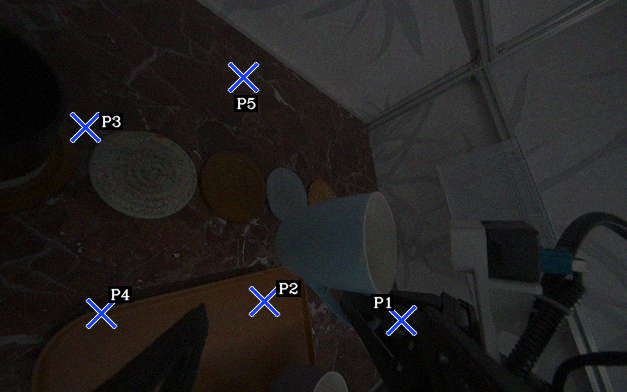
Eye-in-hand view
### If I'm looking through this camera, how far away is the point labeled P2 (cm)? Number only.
34.3

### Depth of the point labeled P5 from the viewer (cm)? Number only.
43.2

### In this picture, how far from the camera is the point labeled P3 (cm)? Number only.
24.1

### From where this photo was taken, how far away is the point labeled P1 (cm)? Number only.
17.0

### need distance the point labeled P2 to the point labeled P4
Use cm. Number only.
19.1

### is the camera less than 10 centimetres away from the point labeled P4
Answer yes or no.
No.

